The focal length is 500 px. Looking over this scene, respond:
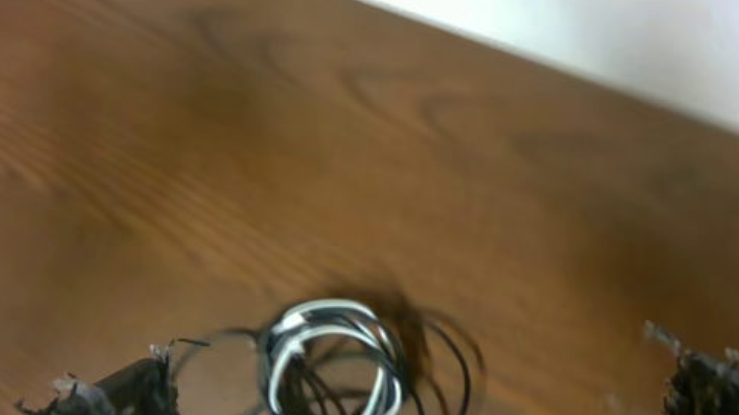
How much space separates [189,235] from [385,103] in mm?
236

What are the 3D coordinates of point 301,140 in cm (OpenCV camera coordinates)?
(-6.8, -6.8, 52.1)

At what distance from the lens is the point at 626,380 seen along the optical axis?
0.396m

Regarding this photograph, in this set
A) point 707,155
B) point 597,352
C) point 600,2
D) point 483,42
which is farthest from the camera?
point 483,42

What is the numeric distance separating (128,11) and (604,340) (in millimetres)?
629

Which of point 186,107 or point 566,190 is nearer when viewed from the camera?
point 566,190

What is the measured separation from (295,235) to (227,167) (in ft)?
0.342

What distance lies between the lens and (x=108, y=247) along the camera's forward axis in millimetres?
493

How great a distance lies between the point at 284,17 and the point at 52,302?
1.242ft

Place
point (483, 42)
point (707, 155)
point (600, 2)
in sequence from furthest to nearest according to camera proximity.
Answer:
point (483, 42) → point (707, 155) → point (600, 2)

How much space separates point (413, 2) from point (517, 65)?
135mm

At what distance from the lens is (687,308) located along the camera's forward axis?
41.4cm

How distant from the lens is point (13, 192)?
0.528m

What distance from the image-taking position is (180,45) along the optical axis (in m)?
0.586

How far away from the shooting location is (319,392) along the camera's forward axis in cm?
41.0

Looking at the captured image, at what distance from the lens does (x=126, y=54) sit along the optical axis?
588 millimetres

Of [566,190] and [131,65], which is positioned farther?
[131,65]

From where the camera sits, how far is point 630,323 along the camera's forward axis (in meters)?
0.414

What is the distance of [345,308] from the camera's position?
1.279ft

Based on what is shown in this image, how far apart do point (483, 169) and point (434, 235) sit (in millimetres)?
85

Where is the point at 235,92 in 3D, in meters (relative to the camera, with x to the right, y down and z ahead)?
(-0.142, -0.123, 0.551)

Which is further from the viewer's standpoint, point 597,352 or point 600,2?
point 600,2

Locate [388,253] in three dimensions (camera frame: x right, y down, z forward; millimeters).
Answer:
(19, 43, 462)
